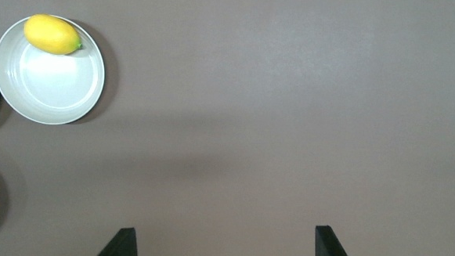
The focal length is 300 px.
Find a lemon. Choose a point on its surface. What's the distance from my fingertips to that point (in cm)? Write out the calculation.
Where the fingertips would meet: pixel (227, 230), depth ~ 16.4 cm
Lemon: pixel (47, 32), depth ~ 49.4 cm
Forward = object depth - fingertip depth = 49.4 - 16.4 = 33.0 cm
Right of the fingertips ~ -31.8 cm
Down from the fingertips ~ -20.4 cm
Total distance = sqrt(forward**2 + right**2 + down**2) = sqrt(33.0**2 + (-31.8)**2 + (-20.4)**2) = 50.2 cm
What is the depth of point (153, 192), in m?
0.602
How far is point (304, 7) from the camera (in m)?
0.558
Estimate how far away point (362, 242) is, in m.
0.618
